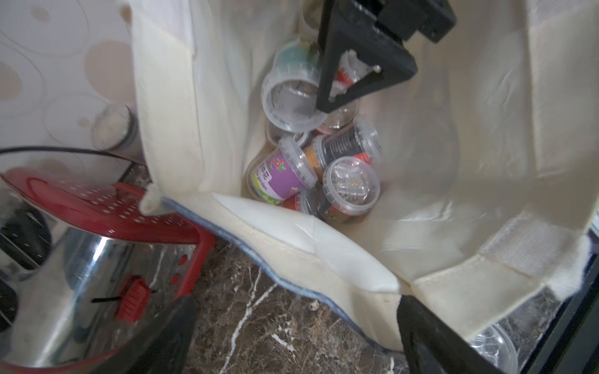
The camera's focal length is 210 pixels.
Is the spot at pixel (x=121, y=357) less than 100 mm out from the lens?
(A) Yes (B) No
(A)

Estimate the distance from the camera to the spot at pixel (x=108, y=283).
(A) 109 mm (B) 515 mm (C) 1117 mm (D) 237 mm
(D)

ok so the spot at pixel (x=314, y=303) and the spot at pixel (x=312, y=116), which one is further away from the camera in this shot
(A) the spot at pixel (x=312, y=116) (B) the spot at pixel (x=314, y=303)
(B)

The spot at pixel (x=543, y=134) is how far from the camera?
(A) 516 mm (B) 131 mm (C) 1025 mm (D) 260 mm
(B)

